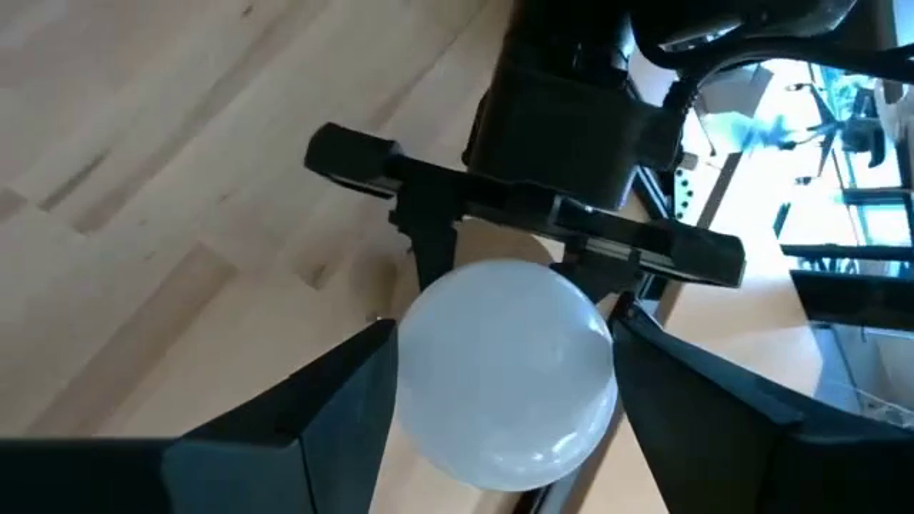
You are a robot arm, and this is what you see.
Prompt: Before approaching the white lightbulb located at (507, 373), how far must I move horizontally and vertically to be lined up?
Response: Left: 0.001 metres, then down: 0.006 metres.

